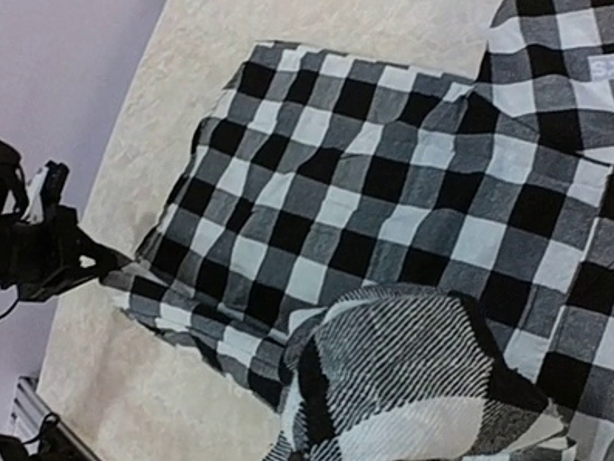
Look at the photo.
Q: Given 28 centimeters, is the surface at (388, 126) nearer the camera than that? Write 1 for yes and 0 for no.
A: 0
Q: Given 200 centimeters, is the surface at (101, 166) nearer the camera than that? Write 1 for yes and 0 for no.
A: 1
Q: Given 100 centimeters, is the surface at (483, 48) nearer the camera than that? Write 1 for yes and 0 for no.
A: 1
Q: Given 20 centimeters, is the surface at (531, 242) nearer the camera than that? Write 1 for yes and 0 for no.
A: 0
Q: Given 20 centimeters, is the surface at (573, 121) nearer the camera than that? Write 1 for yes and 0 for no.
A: 0
